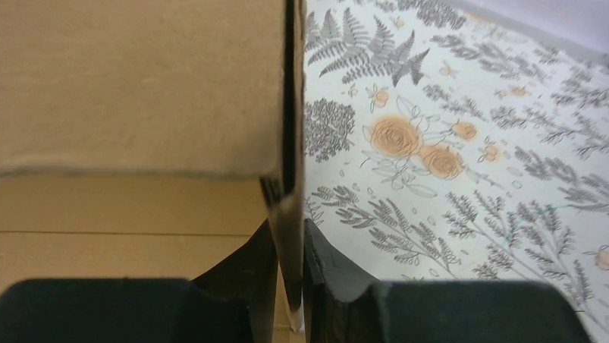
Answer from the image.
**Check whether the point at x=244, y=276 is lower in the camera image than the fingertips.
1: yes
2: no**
1

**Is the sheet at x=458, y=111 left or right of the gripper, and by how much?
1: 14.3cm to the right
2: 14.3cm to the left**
1

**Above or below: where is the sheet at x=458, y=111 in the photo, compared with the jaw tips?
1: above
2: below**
1

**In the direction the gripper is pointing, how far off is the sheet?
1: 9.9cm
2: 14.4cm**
2

